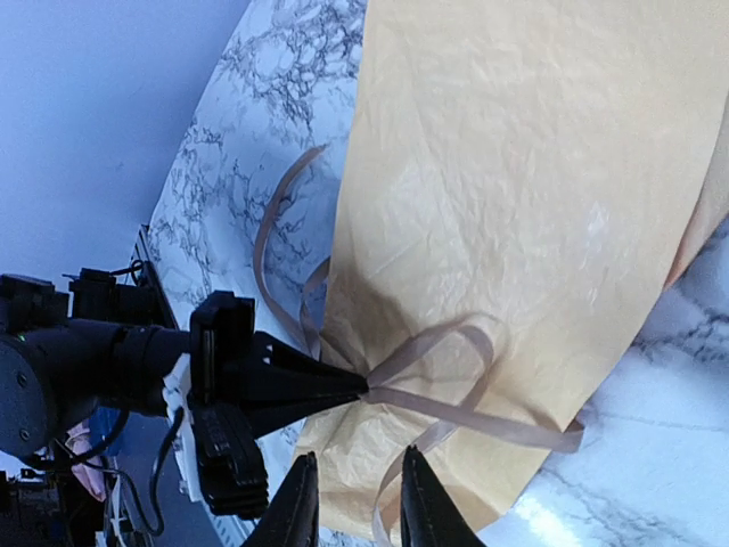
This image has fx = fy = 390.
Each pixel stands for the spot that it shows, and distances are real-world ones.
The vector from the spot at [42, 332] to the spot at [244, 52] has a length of 49 centimetres.
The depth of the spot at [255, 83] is 44 centimetres.
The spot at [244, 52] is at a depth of 50 centimetres.
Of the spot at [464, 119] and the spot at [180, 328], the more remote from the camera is the spot at [180, 328].
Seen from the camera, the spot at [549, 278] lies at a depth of 16 centimetres.
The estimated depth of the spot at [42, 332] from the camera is 15 centimetres.
